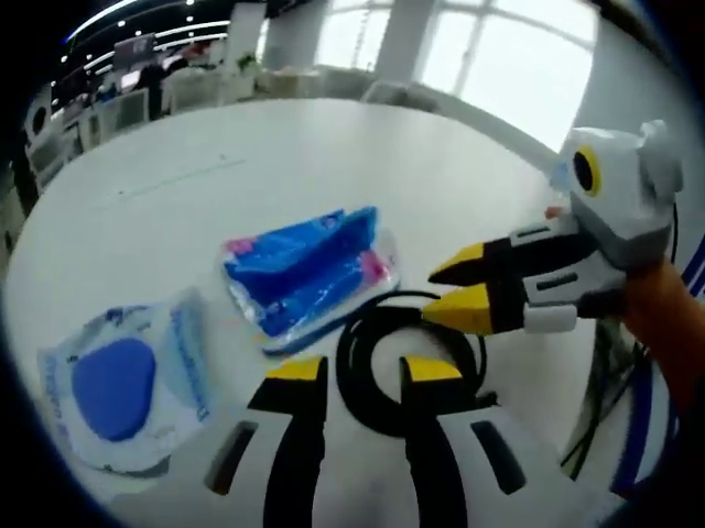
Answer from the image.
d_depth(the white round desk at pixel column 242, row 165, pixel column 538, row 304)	21.6cm
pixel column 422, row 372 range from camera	10.1cm
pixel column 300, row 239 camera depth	20.3cm
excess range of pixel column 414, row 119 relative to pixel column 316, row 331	74.2cm
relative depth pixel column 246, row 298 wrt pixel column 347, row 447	3.2cm
